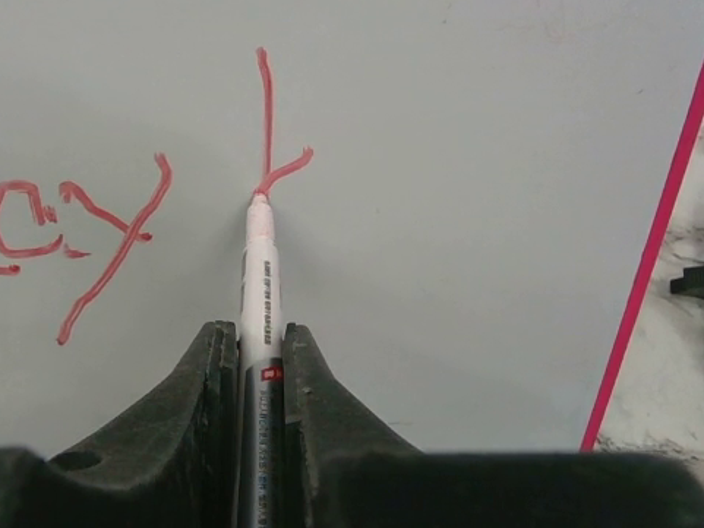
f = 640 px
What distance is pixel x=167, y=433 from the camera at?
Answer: 0.087 m
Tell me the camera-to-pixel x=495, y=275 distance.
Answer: 0.231 m
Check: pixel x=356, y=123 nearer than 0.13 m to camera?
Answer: nope
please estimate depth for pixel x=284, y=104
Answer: 0.183 m
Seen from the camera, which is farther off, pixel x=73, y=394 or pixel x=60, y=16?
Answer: pixel x=73, y=394
